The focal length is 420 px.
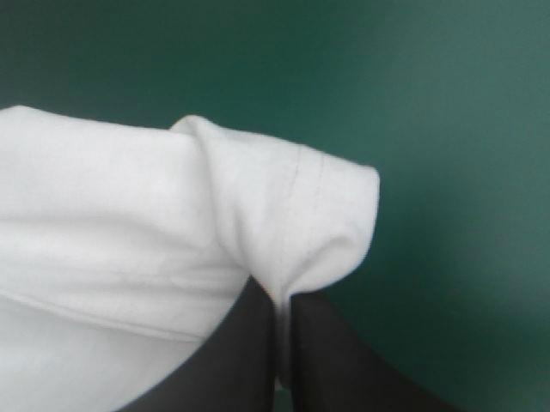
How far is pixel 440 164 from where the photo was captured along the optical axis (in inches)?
5.12

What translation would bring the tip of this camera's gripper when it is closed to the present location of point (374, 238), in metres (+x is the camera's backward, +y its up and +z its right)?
(-0.013, 0.016, 0.030)

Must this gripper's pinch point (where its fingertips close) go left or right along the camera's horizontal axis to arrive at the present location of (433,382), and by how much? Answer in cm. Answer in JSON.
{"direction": "right", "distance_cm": 4.6}

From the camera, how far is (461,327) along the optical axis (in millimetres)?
127

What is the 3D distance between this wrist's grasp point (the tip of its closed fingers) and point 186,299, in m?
0.029

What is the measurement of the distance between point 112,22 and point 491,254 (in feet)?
0.510

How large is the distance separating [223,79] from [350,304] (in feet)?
0.288

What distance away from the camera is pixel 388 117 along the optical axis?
0.135 meters

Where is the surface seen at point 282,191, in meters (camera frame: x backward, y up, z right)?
(-0.114, -0.002, 0.002)

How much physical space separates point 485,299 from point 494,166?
0.129 feet

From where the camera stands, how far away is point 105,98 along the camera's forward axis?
164 millimetres

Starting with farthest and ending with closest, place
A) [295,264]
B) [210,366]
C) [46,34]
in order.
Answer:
[46,34] > [295,264] > [210,366]

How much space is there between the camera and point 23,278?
0.138 m

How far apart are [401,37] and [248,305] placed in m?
0.094

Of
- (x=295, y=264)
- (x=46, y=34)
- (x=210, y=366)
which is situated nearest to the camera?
(x=210, y=366)

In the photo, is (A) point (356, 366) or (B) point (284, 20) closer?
(A) point (356, 366)

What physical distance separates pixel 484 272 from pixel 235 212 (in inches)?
2.98

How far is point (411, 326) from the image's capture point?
0.131 meters

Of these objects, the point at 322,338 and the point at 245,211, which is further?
the point at 245,211

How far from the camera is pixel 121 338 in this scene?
13.2cm

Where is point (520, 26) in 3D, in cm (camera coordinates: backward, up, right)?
(-12.3, 4.6, 7.1)

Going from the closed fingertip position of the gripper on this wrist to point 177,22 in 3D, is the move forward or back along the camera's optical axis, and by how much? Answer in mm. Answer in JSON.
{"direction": "forward", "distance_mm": 34}

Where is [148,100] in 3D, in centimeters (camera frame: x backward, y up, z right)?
(-15.9, 3.2, -4.7)

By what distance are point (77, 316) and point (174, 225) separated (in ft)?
0.143

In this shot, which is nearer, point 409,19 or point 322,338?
point 322,338

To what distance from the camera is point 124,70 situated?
0.532 feet

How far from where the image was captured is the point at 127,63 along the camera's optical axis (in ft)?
0.531
